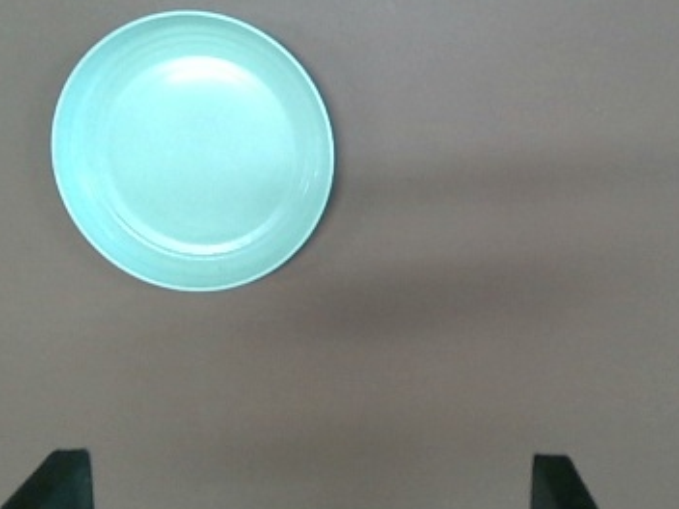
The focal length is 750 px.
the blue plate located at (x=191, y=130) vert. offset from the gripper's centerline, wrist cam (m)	up: 0.067
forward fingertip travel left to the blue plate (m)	0.388
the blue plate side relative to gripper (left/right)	left
